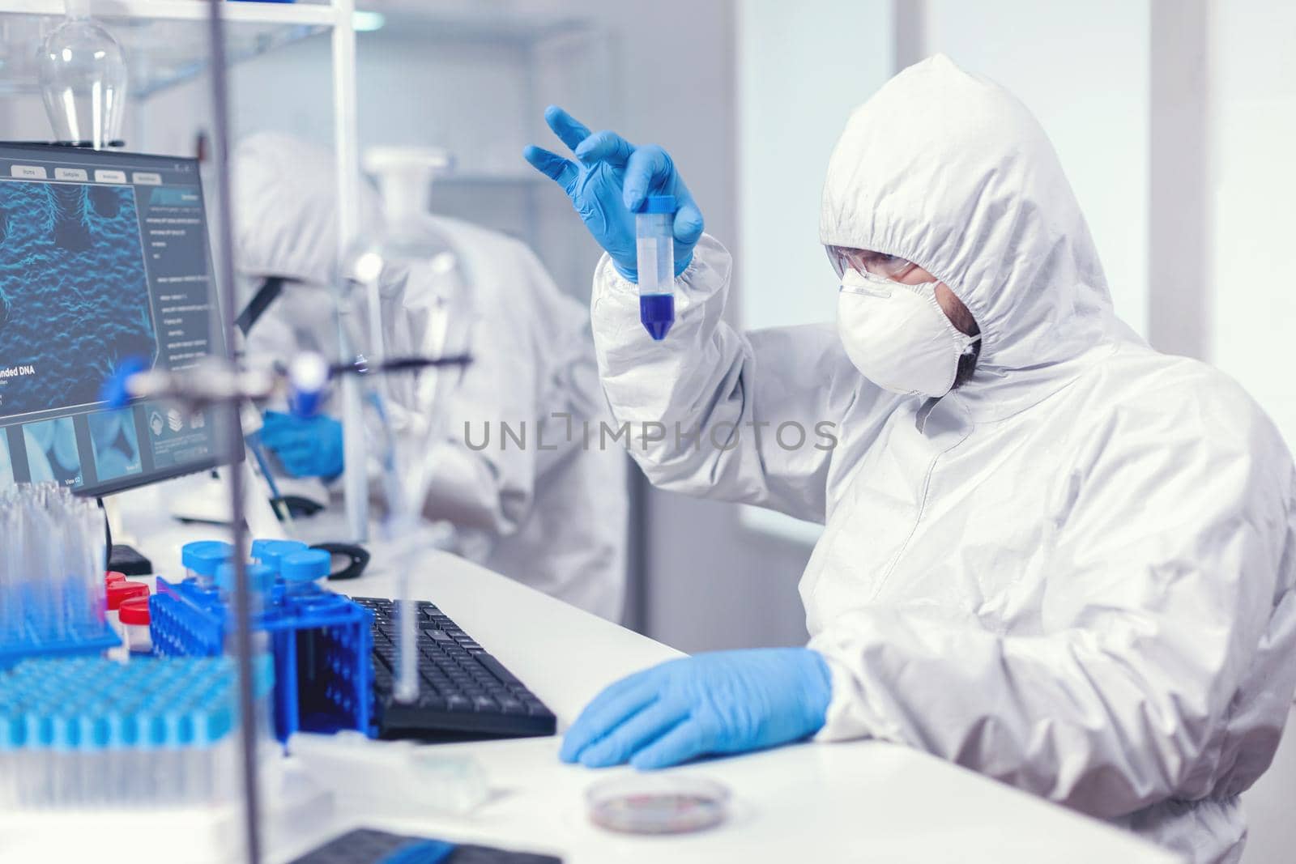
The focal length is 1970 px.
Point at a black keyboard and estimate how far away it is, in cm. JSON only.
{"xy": [450, 686], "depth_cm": 136.6}
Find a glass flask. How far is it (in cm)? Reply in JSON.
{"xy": [412, 330], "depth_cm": 116.0}
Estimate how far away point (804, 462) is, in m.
1.912
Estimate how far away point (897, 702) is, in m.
1.337
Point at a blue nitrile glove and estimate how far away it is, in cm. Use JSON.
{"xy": [704, 708], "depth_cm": 129.2}
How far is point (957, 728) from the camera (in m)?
1.342
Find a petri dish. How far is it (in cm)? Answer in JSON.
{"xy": [658, 803], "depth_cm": 119.6}
